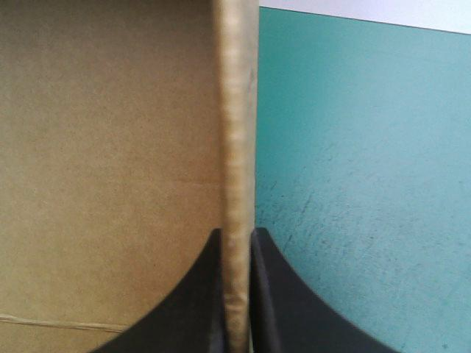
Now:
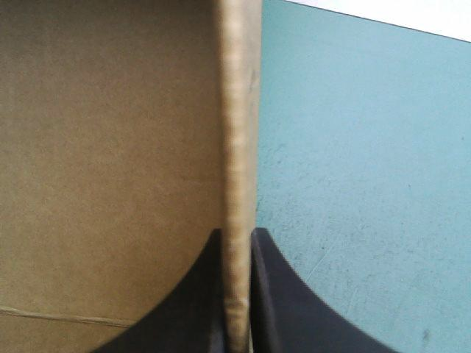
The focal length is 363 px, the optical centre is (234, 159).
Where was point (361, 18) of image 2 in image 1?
[414, 25]
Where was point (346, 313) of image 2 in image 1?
[393, 299]
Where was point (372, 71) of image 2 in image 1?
[424, 74]
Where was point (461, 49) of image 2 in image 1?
out of view
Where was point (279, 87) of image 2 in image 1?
[331, 93]
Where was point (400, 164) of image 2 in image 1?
[452, 161]
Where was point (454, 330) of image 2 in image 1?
out of view
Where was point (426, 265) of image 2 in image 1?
out of view
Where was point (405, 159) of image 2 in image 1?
[457, 156]
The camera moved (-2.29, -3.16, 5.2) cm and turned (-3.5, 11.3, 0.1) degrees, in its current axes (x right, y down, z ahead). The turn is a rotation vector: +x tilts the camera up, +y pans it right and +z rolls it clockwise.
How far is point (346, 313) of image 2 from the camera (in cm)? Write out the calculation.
Match in image 1: (393, 299)
Lens distortion: small
Corrected for the turn = (393, 299) rotated by (3.5, -11.3, -0.1) degrees = (311, 266)
Parallax in y = 266 − 313 = -47 px
Pixels from centre = 266 − 159 = 107 px
Depth = (focal length × move down − pixels from centre × move ahead) / parallax = (363 × (-3.16) − 107 × 5.2) / (-47) = (-1147.08 − 556.4) / (-47) = -1703.48 / (-47) = 36.2 cm
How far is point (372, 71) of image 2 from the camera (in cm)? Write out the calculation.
Match in image 1: (424, 74)
Lens distortion: small
Corrected for the turn = (424, 74) rotated by (3.5, -11.3, -0.1) degrees = (342, 58)
Parallax in x = 342 − 372 = -30 px
Pixels from centre = 342 − 234 = 108 px
Depth = (focal length × move right − pixels from centre × move ahead) / parallax = (363 × (-2.29) − 108 × 5.2) / (-30) = (-831.27 − 561.6) / (-30) = -1392.87 / (-30) = 46.4 cm
